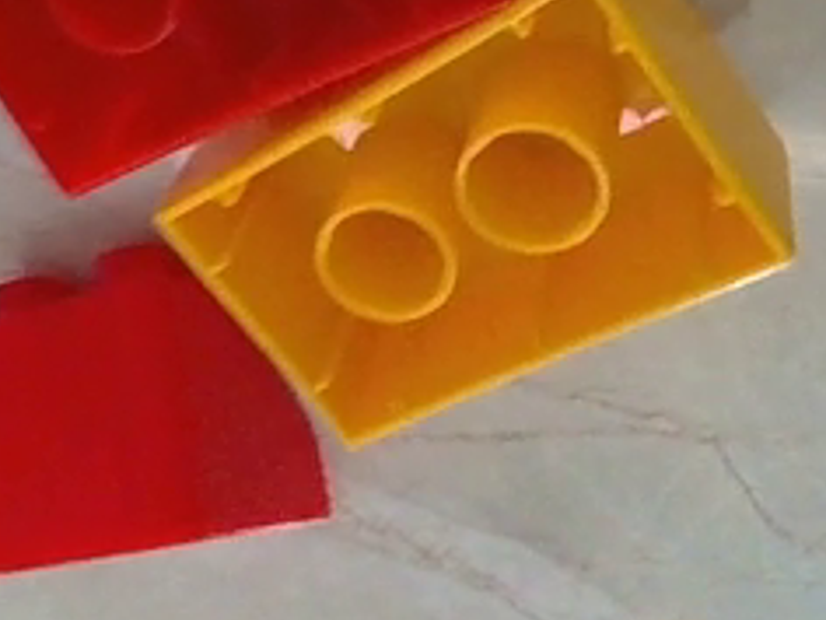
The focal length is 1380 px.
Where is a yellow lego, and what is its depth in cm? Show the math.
Position in the image: (554, 180)
Edge pixels: (273, 357), (718, 54)
Apparent size = sqrt((718 - 273)**2 + (357 - 54)**2) = 538 px
True size ~ 5.0 cm
Distance from the camera = focal length * true size / apparent size = 1380 * 5.0 / 538 = 12.8 cm
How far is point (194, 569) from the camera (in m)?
0.19
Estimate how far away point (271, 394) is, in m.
0.16
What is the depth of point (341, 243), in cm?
12.9
